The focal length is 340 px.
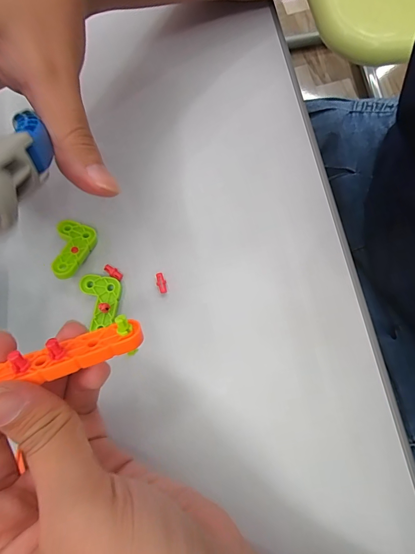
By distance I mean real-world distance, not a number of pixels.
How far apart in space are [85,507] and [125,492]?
0.01 m

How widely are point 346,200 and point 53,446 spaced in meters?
0.35

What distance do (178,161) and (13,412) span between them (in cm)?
17.8

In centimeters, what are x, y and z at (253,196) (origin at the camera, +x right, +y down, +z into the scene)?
(3.1, -5.3, 22.7)

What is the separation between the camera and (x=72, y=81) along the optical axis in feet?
0.46

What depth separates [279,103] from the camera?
0.24m

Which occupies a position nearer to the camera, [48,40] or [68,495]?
[68,495]

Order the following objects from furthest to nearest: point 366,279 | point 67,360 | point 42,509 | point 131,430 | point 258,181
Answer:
point 366,279 > point 258,181 > point 131,430 > point 67,360 > point 42,509

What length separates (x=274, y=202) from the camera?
22.6 cm

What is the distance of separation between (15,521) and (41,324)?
0.11 meters

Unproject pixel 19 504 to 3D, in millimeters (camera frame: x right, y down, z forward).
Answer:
(-65, 79, 119)

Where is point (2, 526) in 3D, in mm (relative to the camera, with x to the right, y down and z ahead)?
(-66, 80, 110)

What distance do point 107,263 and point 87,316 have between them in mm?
35

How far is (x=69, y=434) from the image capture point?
4.54 inches

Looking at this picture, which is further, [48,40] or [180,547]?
[48,40]

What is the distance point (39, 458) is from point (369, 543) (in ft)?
0.59

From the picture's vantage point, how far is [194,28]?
0.839ft

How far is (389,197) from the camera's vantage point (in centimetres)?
30.4

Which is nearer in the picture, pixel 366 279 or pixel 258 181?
pixel 258 181

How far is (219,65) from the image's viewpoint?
248 mm

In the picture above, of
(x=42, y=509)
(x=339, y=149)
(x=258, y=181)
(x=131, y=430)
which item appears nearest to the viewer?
(x=42, y=509)

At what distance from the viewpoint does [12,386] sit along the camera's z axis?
0.11 metres

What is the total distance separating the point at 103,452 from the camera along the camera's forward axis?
5.82 inches
